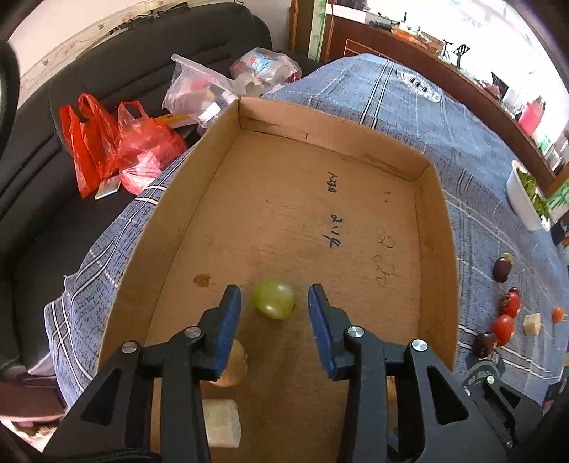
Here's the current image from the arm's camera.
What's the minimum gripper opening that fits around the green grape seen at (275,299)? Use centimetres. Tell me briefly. The green grape seen at (275,299) is roughly 2.4 cm across.
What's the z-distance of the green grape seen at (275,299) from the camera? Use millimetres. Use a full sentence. The camera sees the green grape seen at (275,299) at a depth of 117 mm.
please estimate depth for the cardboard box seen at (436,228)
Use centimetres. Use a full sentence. In camera coordinates, the cardboard box seen at (436,228) has a depth of 15.5 cm.
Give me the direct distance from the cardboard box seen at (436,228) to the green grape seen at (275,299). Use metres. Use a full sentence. The actual distance between the cardboard box seen at (436,228) and the green grape seen at (275,299) is close to 0.153 m.
